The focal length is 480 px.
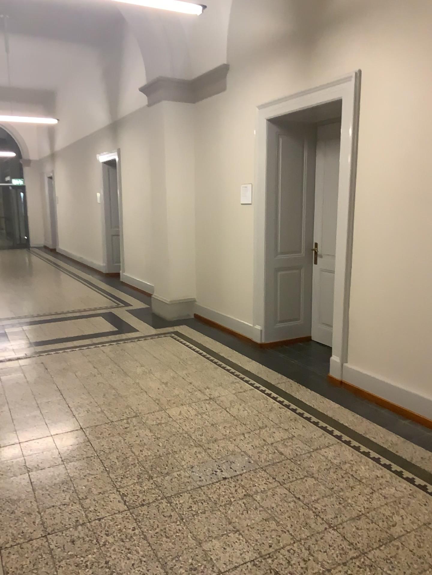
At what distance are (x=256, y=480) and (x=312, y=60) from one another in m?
3.37

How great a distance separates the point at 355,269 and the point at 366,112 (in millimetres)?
1211

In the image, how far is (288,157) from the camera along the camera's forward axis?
4930 mm

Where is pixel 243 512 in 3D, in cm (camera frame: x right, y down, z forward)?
(14, 115, 239)

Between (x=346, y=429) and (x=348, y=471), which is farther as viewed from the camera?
(x=346, y=429)

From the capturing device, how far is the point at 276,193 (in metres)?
4.77

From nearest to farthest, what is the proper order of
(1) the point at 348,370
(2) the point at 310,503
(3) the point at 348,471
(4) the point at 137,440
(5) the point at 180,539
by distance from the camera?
(5) the point at 180,539
(2) the point at 310,503
(3) the point at 348,471
(4) the point at 137,440
(1) the point at 348,370

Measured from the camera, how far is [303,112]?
14.1 feet

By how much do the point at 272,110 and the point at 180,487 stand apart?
341 centimetres

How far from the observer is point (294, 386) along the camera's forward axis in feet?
13.2

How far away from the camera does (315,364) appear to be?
15.0ft

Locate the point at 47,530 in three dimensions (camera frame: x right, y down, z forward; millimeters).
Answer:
(-799, 1187, 2281)

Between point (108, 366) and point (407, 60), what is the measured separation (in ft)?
11.4

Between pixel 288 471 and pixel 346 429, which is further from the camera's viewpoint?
pixel 346 429

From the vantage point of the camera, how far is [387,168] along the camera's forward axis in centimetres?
347

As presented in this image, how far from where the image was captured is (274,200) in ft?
15.6

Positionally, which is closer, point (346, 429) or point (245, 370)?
point (346, 429)

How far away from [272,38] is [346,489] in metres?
3.93

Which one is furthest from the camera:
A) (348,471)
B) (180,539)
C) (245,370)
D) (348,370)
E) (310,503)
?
(245,370)

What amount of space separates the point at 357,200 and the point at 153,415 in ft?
7.48

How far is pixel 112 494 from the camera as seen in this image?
8.32ft

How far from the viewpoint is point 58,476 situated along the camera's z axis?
270 centimetres

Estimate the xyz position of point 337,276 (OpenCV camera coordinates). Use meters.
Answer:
(1.01, -0.04, 3.94)
